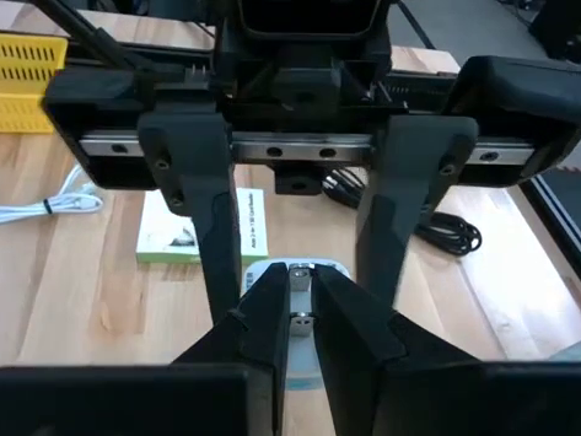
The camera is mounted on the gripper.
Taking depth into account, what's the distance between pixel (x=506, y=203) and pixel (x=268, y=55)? ~45.4cm
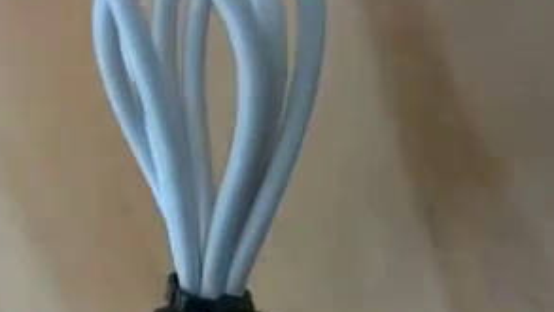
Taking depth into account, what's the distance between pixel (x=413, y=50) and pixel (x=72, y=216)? ~8.2cm
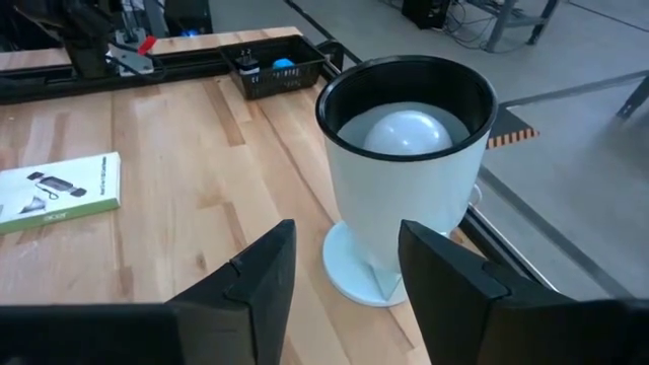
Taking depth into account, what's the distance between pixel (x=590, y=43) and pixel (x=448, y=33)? ~143.0cm
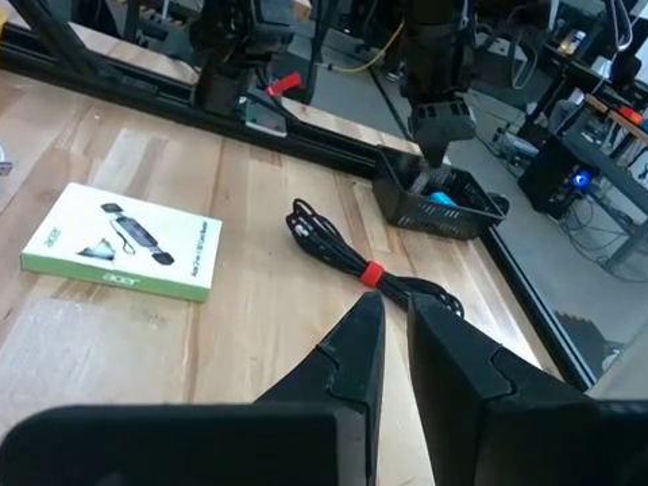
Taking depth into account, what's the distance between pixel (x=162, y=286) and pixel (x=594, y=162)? ~344.9cm
